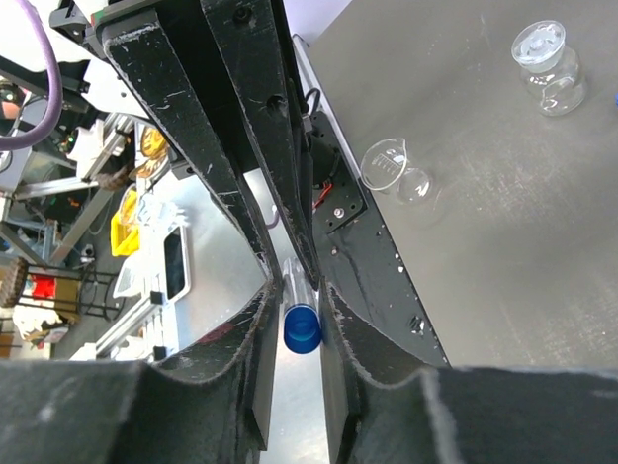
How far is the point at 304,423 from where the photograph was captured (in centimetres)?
48.6

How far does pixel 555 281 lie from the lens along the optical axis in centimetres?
34.0

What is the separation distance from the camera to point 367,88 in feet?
1.84

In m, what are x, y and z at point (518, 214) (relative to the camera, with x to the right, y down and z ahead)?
(0.204, -0.017, 0.376)

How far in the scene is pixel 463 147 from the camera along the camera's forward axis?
433 millimetres

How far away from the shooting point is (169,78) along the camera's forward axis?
13.5 centimetres

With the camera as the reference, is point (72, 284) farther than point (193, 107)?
Yes

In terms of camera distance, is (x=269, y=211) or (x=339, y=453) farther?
(x=269, y=211)

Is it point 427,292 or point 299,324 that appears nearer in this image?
point 299,324

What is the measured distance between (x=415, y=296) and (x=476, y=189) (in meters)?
0.13

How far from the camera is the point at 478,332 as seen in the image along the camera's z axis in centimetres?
37.4

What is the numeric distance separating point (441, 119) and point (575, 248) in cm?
21.0

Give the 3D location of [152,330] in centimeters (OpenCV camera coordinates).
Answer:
(-32.1, 20.3, 79.1)

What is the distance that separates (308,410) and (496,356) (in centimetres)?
24.5

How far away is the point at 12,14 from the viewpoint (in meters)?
0.33

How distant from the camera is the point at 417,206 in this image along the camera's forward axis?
455 millimetres

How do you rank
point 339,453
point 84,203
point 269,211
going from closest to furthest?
1. point 339,453
2. point 269,211
3. point 84,203

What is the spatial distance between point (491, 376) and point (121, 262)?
313.1cm

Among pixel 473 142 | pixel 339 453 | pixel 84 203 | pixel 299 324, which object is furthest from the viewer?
pixel 84 203

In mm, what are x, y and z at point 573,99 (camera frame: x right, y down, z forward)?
(251, -126, 364)

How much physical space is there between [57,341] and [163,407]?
4078 millimetres

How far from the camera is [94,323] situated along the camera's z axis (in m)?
2.94
